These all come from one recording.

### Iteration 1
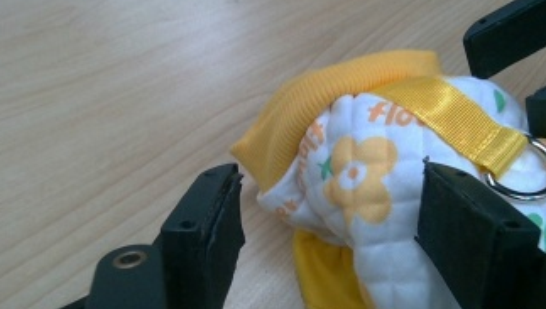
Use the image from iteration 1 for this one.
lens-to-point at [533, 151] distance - 0.108 meters

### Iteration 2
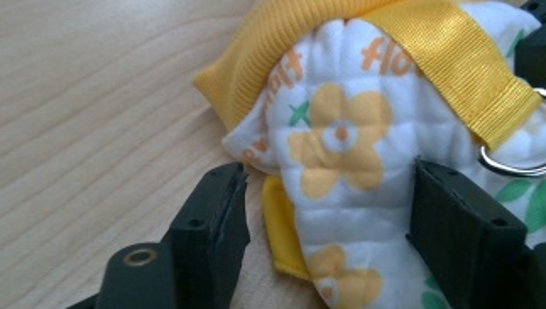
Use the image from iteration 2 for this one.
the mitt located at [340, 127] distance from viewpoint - 0.101 meters
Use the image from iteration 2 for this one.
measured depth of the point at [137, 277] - 0.061 meters
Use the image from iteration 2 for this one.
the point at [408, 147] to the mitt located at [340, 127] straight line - 0.019 meters
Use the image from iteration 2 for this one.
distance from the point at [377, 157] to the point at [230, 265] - 0.047 meters
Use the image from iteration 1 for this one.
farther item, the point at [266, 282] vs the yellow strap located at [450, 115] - the point at [266, 282]
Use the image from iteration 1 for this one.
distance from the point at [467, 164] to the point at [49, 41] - 0.268 meters
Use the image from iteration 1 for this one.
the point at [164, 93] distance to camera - 0.232 meters
